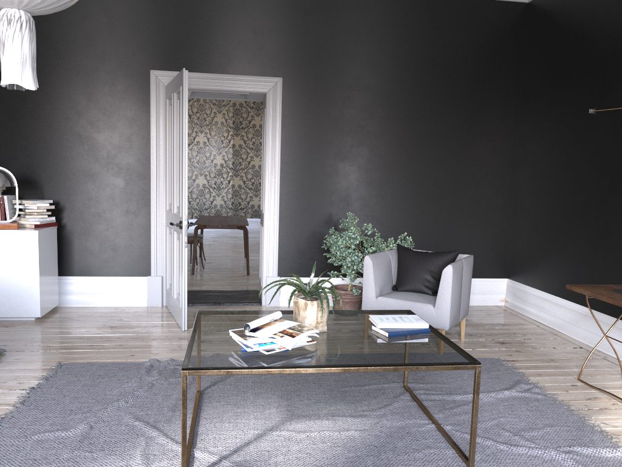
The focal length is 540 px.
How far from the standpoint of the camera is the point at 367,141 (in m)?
6.09

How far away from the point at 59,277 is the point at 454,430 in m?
4.48

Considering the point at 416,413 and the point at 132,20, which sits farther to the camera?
the point at 132,20

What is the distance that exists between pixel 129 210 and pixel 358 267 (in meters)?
2.58

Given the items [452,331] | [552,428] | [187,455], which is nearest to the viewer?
[187,455]

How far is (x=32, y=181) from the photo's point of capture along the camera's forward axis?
564 cm

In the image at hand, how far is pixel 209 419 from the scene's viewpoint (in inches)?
126

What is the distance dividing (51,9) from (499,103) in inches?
195

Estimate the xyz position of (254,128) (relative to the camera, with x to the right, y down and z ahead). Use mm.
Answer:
(-1554, -3163, 14741)

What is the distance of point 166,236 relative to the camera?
5869mm

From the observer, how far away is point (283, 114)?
19.4 ft

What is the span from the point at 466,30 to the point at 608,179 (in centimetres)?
242

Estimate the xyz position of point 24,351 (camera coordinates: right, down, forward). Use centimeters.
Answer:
(-230, 86, 432)

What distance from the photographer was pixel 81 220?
5758 mm

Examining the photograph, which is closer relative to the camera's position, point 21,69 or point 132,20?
point 21,69

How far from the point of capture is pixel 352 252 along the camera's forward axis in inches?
213

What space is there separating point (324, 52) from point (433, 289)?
2.93m

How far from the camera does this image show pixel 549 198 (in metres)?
5.70

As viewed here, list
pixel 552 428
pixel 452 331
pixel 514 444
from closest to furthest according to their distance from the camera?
1. pixel 514 444
2. pixel 552 428
3. pixel 452 331

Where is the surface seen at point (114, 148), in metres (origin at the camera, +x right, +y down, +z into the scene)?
(-2.09, -1.02, 5.72)

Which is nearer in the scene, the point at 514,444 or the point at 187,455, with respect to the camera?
the point at 187,455

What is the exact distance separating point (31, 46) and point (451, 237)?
4.84 m

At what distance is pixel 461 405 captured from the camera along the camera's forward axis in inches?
137
